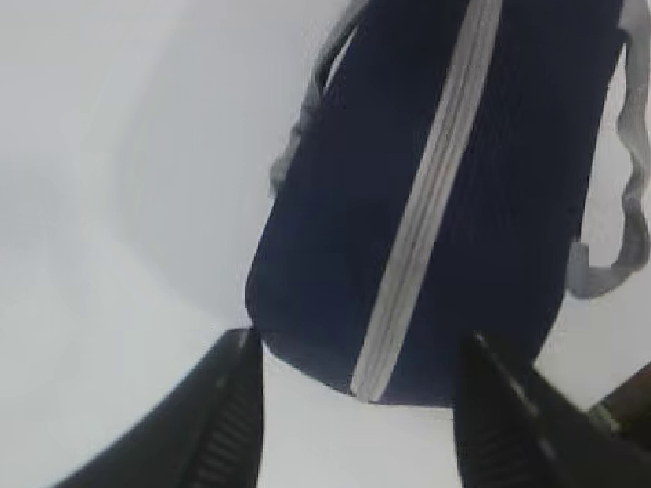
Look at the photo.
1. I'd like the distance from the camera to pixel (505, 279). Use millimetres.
253
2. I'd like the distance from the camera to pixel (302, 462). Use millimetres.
461
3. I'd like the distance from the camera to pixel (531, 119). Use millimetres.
262
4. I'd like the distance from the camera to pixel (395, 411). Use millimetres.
459
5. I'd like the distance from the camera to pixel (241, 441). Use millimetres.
103
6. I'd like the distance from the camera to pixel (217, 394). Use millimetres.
93
